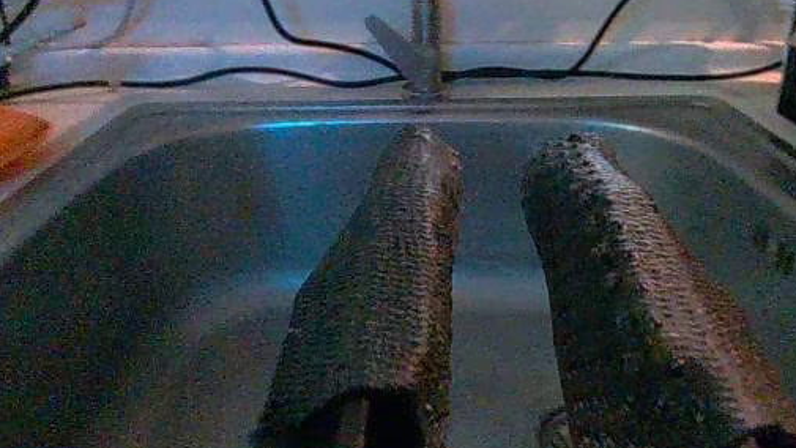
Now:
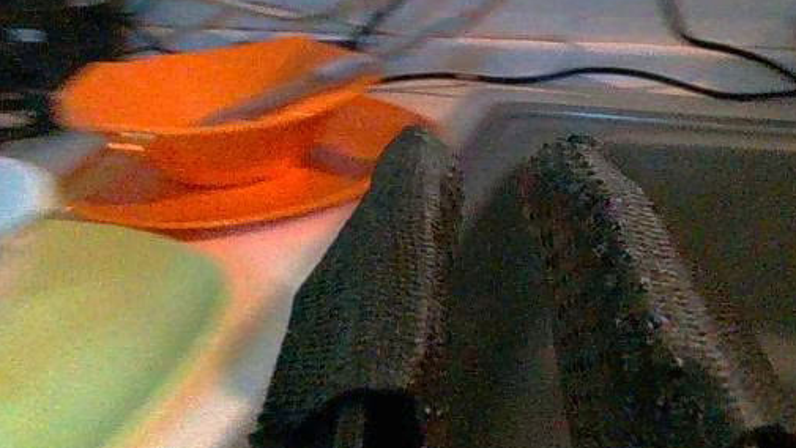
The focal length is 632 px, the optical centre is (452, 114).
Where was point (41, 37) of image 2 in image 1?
out of view
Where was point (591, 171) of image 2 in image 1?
on the gripper
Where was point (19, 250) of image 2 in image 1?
out of view
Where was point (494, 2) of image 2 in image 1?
[131, 12]
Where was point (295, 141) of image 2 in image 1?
out of view
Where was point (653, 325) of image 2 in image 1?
on the gripper
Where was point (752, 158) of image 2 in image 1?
[345, 132]
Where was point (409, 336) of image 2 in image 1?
on the gripper
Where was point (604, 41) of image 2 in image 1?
[240, 44]
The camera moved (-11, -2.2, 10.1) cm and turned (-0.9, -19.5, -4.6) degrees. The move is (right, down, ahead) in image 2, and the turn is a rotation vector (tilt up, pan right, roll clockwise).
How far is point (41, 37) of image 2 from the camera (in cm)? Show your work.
Match in image 1: out of view, so can't triangulate
Estimated depth ~ 56.4 cm
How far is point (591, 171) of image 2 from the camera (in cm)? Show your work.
Match in image 1: it moves with the camera, so can't triangulate
Estimated depth ~ 8.6 cm
